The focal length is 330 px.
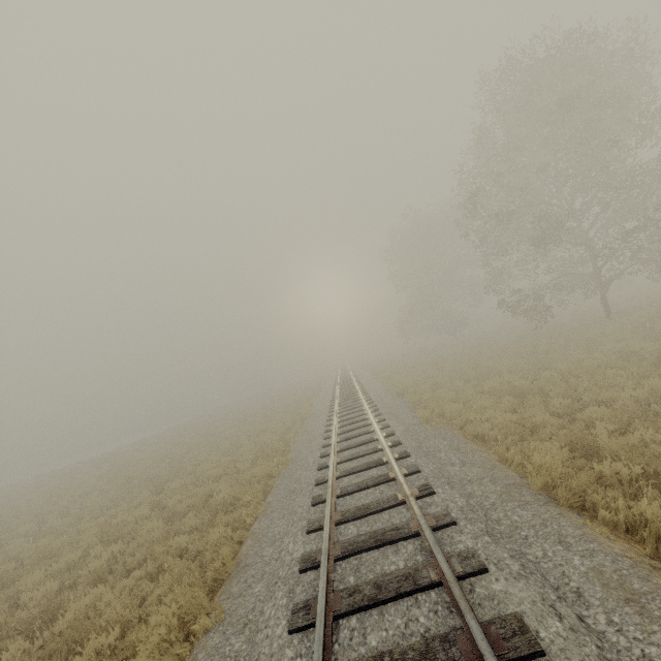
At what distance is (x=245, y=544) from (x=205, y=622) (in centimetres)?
225

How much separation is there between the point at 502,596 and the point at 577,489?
2.68 m

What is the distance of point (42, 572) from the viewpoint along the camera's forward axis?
8.80m

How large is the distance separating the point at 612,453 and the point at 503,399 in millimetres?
5808

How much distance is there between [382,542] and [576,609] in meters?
2.45

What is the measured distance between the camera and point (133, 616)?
5.95 m

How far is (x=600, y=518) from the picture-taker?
4812mm

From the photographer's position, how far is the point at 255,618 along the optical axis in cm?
461

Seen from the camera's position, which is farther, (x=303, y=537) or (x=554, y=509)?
(x=303, y=537)

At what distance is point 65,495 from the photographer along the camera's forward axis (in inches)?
778

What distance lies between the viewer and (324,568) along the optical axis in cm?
458

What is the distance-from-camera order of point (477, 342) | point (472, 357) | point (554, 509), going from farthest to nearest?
point (477, 342) > point (472, 357) > point (554, 509)

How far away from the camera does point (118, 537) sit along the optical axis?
995 cm

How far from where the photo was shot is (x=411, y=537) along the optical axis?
16.4 feet

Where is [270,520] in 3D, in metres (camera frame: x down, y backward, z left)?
(4.34, -7.57, 1.38)

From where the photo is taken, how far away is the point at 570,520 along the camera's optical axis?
4668 millimetres

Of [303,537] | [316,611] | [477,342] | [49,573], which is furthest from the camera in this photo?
[477,342]

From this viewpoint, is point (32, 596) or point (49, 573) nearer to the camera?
point (32, 596)

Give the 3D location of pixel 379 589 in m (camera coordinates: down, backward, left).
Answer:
(3.23, -4.13, -0.61)

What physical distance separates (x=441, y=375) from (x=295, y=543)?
15705mm

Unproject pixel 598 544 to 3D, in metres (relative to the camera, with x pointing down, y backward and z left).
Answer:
(2.63, -4.05, -3.28)
